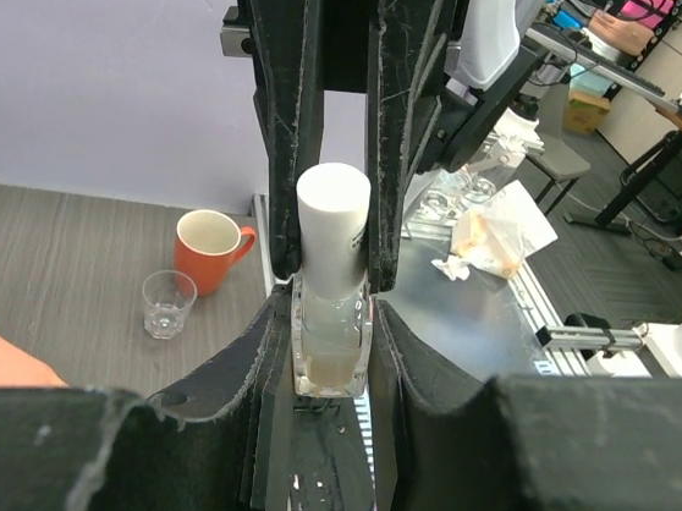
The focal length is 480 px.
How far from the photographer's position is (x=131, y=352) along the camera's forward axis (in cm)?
58.9

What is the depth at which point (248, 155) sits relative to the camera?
0.794 meters

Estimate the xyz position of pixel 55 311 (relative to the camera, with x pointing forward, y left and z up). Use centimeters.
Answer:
(58.8, 35.2, -6.8)

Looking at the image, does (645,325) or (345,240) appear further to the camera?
(645,325)

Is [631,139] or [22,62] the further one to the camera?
[631,139]

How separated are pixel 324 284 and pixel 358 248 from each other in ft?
0.040

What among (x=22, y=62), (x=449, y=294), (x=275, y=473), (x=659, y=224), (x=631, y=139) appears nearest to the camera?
(x=275, y=473)

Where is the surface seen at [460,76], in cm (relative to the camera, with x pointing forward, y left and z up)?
(40.0, -10.1, 15.1)

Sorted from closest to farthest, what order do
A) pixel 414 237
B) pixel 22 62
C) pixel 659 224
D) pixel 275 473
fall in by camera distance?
pixel 275 473
pixel 22 62
pixel 414 237
pixel 659 224

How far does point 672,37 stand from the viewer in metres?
3.655

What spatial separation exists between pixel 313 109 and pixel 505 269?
0.894m

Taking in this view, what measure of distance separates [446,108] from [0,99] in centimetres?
59.8

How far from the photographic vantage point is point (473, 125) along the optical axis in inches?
16.82

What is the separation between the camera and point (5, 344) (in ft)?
1.663

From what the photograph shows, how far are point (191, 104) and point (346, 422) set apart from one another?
0.503 m

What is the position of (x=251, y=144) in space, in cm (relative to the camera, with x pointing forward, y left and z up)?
(78.0, 14.6, 18.1)

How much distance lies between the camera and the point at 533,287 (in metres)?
0.970

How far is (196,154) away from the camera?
0.767m

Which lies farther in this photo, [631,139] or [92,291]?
[631,139]

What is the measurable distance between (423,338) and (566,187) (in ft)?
7.686

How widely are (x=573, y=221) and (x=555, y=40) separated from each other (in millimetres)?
2357

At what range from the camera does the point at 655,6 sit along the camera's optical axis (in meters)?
3.558

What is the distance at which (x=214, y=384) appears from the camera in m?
0.078
